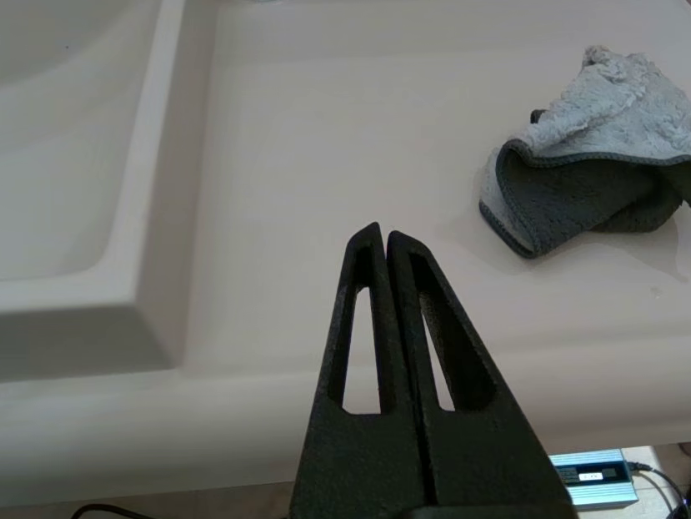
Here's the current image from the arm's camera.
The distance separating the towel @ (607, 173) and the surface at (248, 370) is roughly 20 centimetres.
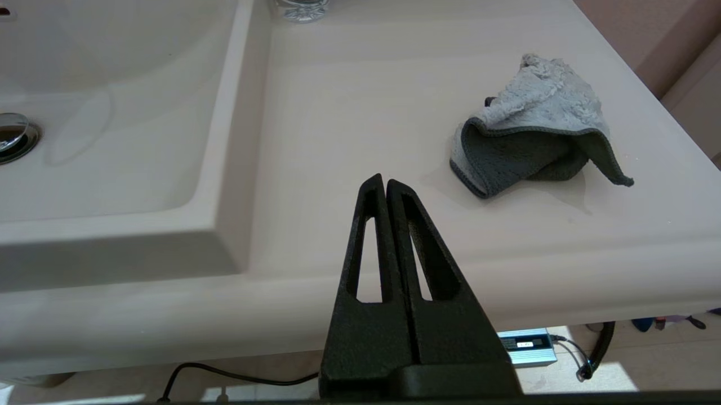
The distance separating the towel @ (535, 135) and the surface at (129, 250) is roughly 27 centimetres.
